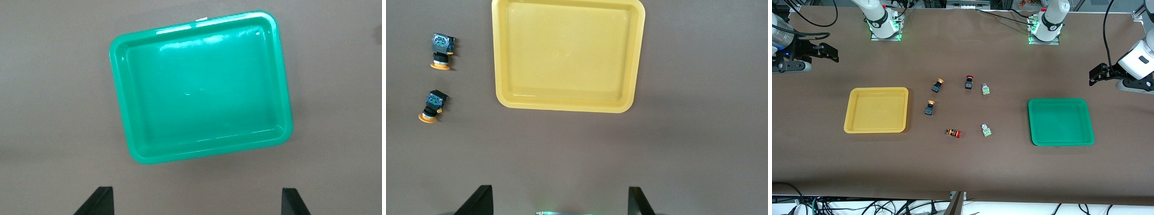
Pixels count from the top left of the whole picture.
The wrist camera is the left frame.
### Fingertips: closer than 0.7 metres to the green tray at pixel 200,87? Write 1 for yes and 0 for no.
1

